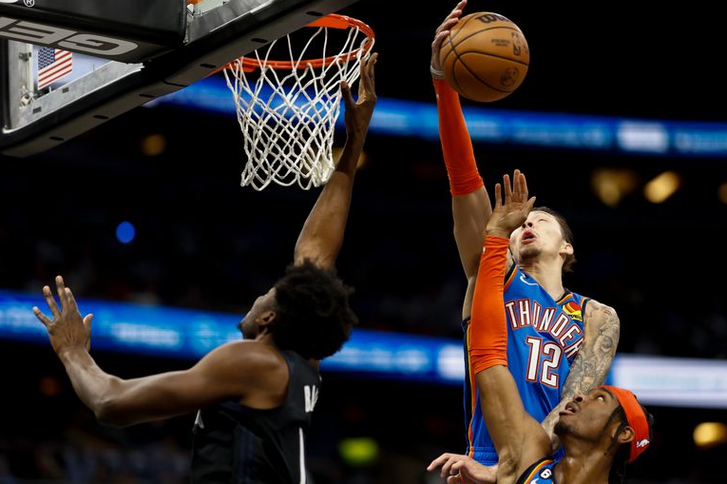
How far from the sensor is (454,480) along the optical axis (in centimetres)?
700

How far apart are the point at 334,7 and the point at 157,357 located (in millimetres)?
20542

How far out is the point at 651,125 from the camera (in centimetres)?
2998

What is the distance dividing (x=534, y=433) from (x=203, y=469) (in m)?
1.68

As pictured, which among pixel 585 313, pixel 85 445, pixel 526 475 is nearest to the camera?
pixel 526 475

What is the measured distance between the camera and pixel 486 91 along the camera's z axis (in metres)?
7.11

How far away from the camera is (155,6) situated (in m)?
6.72

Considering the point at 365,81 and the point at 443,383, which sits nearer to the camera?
the point at 365,81

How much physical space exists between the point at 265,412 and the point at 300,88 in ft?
9.67

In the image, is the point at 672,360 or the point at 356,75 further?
the point at 672,360

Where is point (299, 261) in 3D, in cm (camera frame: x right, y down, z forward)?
(-21, 6, 653)

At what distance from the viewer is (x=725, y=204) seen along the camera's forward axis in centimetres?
3182

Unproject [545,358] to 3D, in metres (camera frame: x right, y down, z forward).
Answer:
(0.68, 0.44, 7.52)

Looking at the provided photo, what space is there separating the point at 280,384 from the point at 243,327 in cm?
46

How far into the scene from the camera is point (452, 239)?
100.0 ft

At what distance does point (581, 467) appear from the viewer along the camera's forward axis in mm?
6700

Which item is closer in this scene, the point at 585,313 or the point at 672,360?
the point at 585,313

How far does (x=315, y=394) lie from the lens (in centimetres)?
580

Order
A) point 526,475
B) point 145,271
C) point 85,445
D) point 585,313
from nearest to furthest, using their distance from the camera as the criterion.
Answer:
point 526,475, point 585,313, point 85,445, point 145,271

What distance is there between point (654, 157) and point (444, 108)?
2294cm

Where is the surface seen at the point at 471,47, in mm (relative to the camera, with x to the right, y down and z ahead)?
(383, -688, 7057)

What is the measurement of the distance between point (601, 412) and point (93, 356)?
59.6 feet

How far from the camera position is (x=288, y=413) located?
553 centimetres
